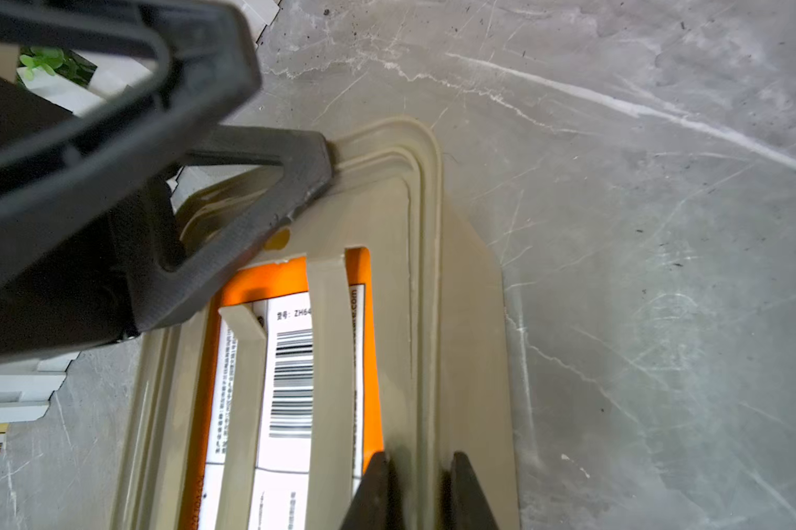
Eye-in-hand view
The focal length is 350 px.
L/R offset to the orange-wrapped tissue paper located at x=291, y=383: 4.3 centimeters left
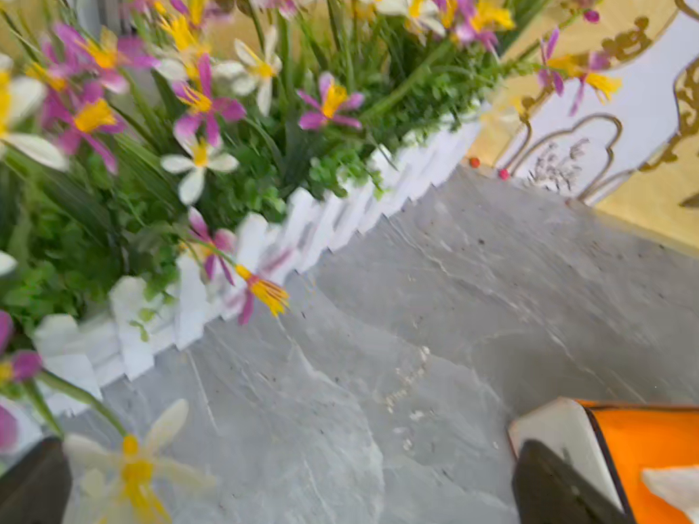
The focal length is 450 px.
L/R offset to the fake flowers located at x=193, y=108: 3.9 centimeters left
